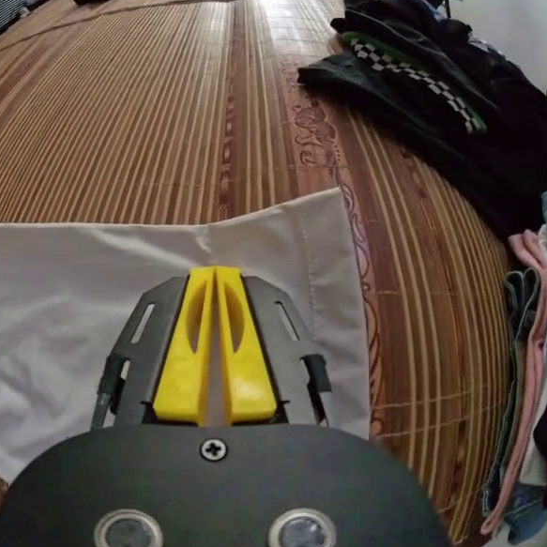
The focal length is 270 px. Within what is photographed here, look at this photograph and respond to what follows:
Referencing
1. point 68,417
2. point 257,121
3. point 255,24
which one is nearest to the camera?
point 68,417

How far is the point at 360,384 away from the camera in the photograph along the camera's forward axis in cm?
28.2

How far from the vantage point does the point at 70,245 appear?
36.4 centimetres

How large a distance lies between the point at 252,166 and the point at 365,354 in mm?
347

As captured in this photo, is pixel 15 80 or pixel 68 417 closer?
pixel 68 417

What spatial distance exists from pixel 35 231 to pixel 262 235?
1.381ft

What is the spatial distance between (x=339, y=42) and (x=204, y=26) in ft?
1.76

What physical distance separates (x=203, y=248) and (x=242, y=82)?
18.68 inches

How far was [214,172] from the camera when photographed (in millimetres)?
475

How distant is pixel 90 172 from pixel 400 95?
71.7cm

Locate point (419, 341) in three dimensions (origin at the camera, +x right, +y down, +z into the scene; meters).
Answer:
(0.201, 0.095, 0.339)

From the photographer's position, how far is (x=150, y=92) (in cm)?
55.2

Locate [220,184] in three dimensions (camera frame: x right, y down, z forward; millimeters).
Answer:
(-92, -161, 459)

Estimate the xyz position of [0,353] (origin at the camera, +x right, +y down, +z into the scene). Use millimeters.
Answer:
(-453, 160, 288)

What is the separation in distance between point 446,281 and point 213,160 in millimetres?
463

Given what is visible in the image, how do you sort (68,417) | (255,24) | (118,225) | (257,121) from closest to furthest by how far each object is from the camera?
(68,417), (118,225), (257,121), (255,24)

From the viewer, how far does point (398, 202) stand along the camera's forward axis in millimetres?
416

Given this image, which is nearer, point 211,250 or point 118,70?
point 211,250

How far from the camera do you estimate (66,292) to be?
1.131 feet

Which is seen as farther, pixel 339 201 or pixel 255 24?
pixel 255 24

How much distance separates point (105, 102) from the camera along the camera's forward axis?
0.53 metres

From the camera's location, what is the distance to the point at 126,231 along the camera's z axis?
390 mm

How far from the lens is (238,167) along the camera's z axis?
45.7 cm
